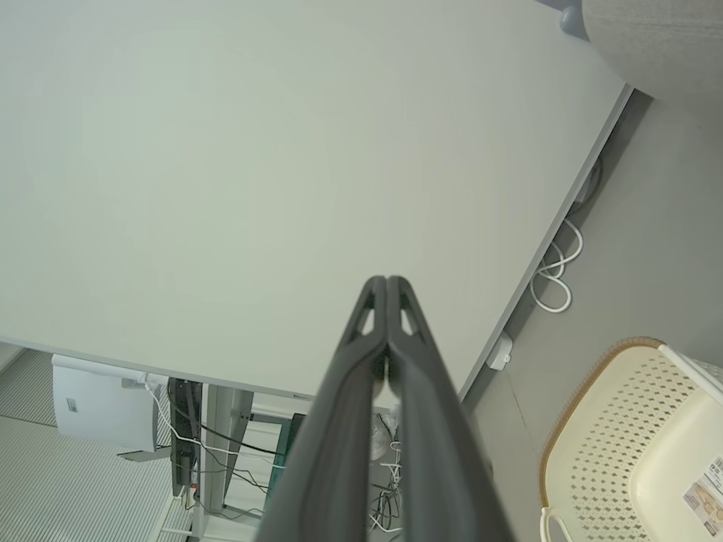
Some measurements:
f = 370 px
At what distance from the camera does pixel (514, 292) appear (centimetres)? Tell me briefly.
Pixel (514, 292) has a depth from the camera of 81.5 cm.

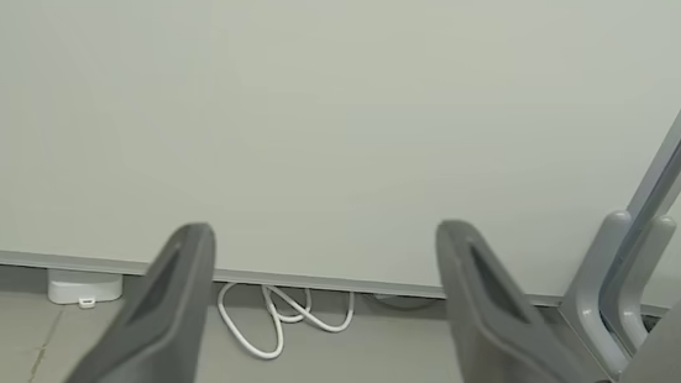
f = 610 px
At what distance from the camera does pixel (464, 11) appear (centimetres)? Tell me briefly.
Pixel (464, 11) has a depth from the camera of 66.4 cm.

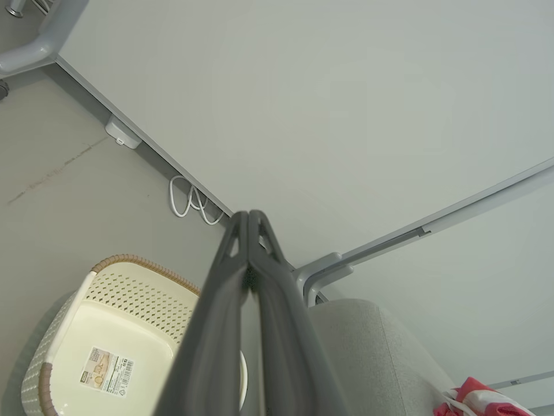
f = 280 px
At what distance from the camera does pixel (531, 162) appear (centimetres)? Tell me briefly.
Pixel (531, 162) has a depth from the camera of 71.7 cm.

